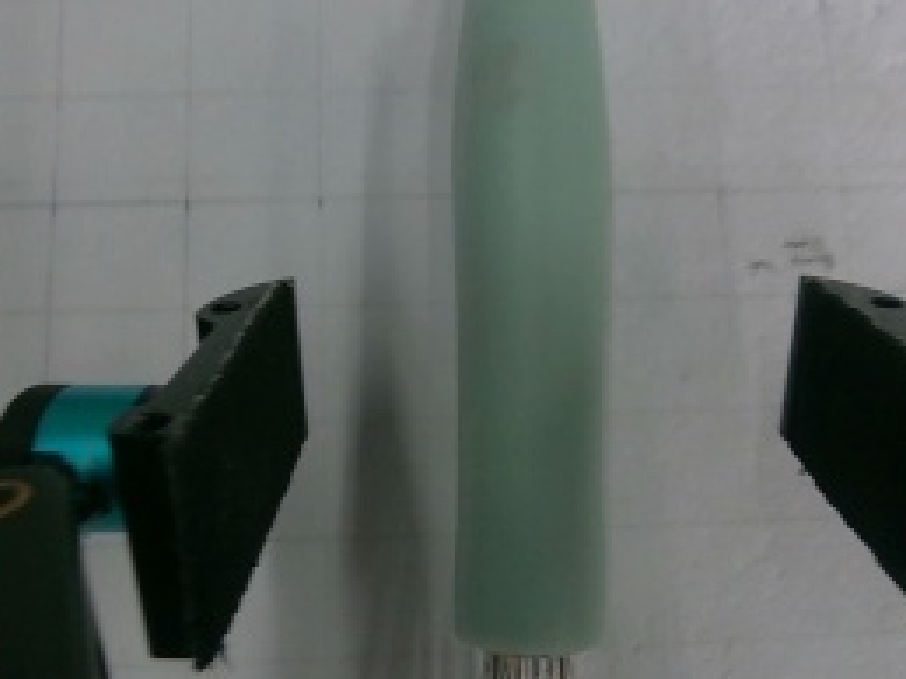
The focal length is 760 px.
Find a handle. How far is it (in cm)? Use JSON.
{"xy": [529, 285], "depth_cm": 11.1}
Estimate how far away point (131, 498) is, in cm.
6.6
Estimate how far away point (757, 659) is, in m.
0.129
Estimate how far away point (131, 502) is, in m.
0.066
